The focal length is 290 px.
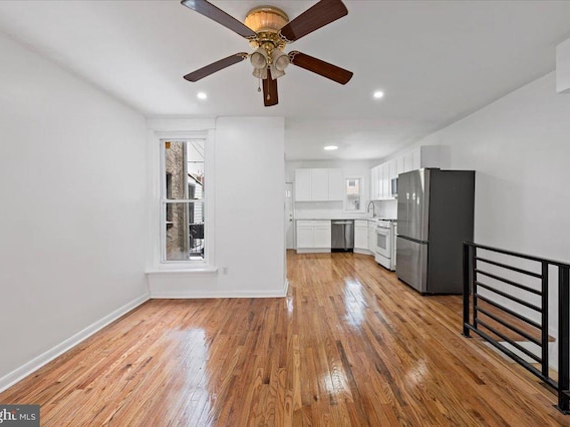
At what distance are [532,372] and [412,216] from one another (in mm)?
2626

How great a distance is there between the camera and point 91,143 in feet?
9.86

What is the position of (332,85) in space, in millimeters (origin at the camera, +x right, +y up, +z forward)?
(502, 1337, 2977)

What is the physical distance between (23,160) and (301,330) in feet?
9.23

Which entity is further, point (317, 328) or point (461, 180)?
point (461, 180)

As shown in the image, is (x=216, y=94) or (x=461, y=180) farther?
(x=461, y=180)

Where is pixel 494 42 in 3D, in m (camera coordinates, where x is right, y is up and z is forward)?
(1.66, 1.36, 2.23)

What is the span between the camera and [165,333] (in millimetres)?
2963

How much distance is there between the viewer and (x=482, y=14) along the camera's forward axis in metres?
1.90

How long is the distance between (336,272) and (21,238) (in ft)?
15.0

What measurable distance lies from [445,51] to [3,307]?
3.94 metres

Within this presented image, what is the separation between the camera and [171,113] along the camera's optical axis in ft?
13.0

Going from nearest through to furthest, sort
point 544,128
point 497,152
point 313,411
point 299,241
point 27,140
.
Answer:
point 313,411 < point 27,140 < point 544,128 < point 497,152 < point 299,241

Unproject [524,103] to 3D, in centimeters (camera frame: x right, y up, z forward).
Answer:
(265, 121, 309)

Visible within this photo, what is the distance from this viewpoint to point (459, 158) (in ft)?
14.2

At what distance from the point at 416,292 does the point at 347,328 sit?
1768 mm

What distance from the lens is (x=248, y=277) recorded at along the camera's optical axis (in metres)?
4.08

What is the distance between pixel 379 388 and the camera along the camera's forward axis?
6.52ft

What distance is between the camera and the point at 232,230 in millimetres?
4067

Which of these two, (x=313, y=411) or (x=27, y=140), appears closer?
(x=313, y=411)

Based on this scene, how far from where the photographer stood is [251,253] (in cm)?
406

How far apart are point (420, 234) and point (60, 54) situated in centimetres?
455

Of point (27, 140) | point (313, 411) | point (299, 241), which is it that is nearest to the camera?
point (313, 411)
